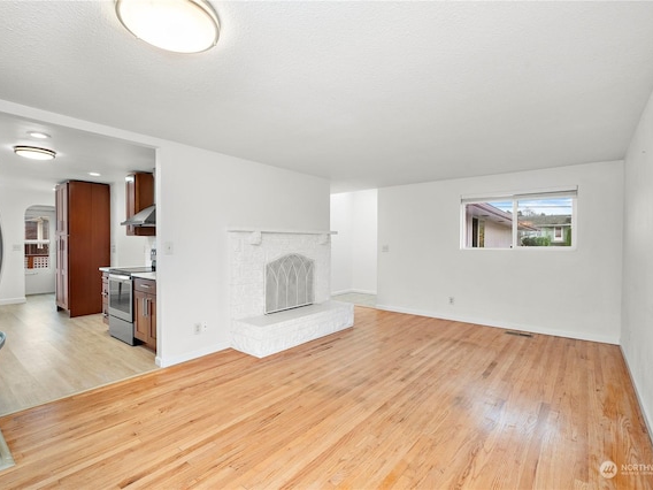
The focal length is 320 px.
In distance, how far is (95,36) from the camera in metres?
1.60

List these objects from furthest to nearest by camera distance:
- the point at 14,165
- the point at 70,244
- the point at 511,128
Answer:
the point at 70,244 → the point at 14,165 → the point at 511,128

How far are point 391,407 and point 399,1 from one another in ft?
8.54

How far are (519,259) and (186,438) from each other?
4.81m

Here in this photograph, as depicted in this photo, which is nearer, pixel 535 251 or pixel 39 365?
pixel 39 365

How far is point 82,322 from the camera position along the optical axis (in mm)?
4984

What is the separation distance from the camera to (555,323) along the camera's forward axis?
457 cm

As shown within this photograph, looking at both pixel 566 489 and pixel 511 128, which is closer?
pixel 566 489

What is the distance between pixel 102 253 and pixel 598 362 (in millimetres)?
7490

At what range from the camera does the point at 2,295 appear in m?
6.47

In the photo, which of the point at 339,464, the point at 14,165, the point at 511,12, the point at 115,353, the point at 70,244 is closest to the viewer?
the point at 511,12

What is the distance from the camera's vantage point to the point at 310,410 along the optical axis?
97.1 inches

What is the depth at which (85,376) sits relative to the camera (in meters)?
2.99

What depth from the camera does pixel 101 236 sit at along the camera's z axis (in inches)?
227

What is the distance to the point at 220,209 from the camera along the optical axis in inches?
151

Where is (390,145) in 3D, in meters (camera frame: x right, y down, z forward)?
(0.69, -1.09, 3.51)

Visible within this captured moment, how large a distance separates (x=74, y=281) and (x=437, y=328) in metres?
6.07

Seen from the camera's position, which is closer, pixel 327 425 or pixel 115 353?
pixel 327 425

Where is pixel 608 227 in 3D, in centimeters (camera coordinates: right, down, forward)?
(364, -23, 424)

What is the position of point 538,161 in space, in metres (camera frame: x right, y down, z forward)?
(2.75, -1.08, 4.23)

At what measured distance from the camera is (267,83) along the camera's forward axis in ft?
6.89

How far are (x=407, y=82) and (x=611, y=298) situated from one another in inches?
165

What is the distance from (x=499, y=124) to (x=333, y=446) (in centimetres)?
293
